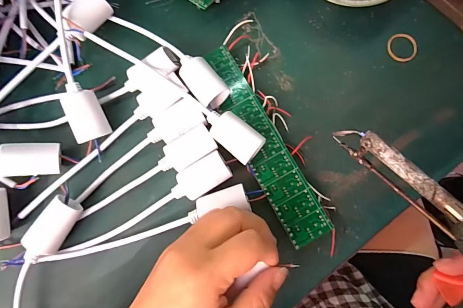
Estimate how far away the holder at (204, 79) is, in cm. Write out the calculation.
Edge pixels: (183, 60), (221, 104)
True size ≈ 5.5 cm
Apparent size = √((221 - 183)² + (104 - 60)²) = 58 px
Focal length ≈ 310 px
Distance from the camera = focal length × true size / apparent size = 310 × 5.5 / 58 = 29.4 cm
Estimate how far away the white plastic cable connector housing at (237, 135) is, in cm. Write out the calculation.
Edge pixels: (211, 114), (257, 153)
True size ≈ 5.5 cm
Apparent size = √((257 - 211)² + (153 - 114)²) = 60 px
Distance from the camera = focal length × true size / apparent size = 310 × 5.5 / 60 = 28.4 cm
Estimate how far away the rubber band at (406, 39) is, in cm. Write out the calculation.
Edge pixels: (386, 47), (418, 47)
True size ≈ 3.4 cm
Apparent size = 418 - 386 = 32 px
Distance from the camera = focal length × true size / apparent size = 310 × 3.4 / 32 = 32.9 cm
